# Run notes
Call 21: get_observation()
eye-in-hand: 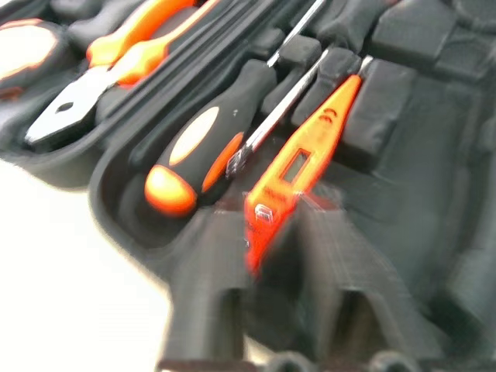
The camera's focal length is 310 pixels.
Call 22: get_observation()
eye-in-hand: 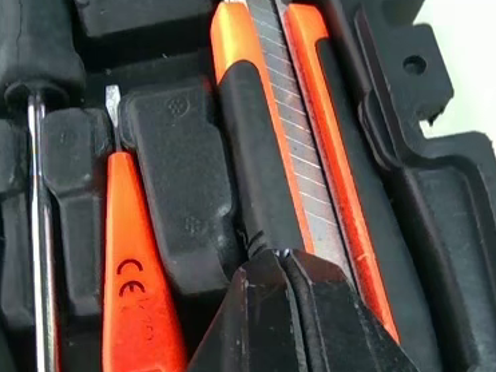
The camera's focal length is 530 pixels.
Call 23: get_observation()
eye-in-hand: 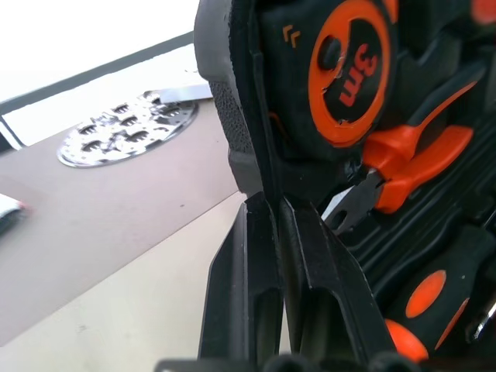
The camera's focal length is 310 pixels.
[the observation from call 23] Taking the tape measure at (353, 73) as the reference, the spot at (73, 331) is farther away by 0.094 m.
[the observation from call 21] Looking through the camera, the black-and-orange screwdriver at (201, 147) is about 0.119 m away.
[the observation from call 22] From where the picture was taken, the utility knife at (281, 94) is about 0.126 m away.
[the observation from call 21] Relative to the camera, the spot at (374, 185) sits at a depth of 0.126 m.
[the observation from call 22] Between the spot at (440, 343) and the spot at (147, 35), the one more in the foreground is the spot at (440, 343).
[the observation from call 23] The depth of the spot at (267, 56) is 0.075 m.
